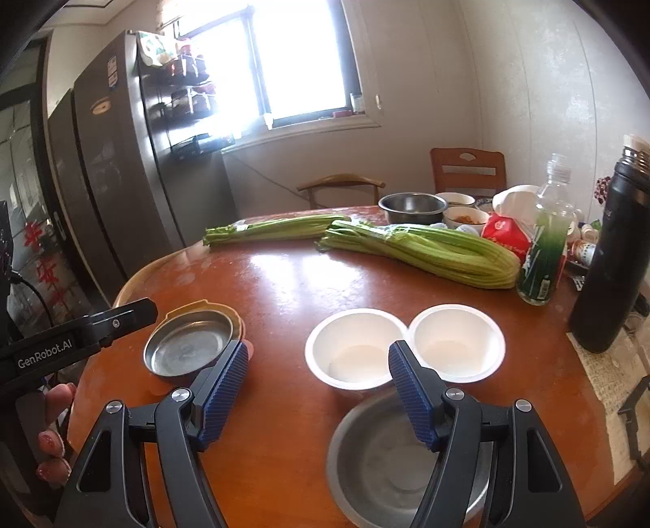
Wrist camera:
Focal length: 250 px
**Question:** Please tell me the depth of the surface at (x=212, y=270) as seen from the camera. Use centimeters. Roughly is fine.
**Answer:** 55 cm or so.

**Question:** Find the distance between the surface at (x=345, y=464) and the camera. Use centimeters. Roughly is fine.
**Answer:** I'd say 16 cm.

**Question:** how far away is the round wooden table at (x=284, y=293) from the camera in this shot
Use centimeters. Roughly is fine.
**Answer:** Roughly 43 cm from the viewpoint.

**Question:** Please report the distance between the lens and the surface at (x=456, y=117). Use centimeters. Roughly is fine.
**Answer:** Close to 104 cm.

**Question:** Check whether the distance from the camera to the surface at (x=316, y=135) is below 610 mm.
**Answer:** No

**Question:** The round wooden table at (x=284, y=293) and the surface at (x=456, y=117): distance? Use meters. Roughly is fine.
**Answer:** Roughly 1.37 m in a straight line.

